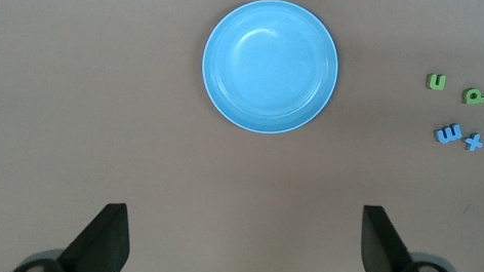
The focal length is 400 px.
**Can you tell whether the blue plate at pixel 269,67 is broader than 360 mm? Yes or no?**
no

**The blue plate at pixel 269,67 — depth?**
In this image, the depth of the blue plate at pixel 269,67 is roughly 23.9 in.

